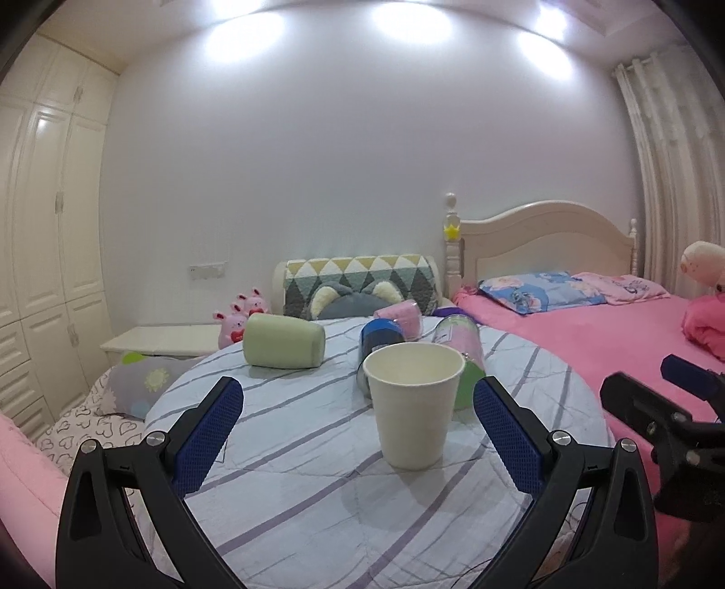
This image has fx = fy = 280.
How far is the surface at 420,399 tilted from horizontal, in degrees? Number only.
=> 82
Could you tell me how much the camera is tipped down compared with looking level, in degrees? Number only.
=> 12
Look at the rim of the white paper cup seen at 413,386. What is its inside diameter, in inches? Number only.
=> 2.7
